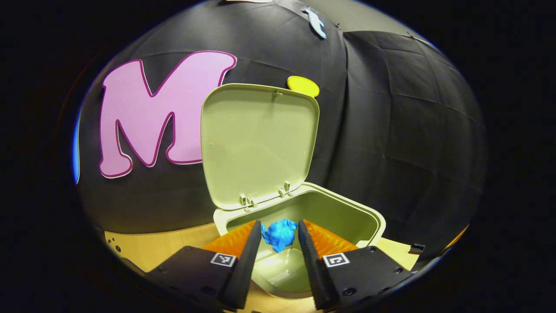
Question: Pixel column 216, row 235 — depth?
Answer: 0.400 m

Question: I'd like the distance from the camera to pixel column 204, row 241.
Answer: 0.361 m

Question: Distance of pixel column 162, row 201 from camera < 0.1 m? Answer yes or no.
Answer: No

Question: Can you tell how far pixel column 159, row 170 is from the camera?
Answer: 0.236 m

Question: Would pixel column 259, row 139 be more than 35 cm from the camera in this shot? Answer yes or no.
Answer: No

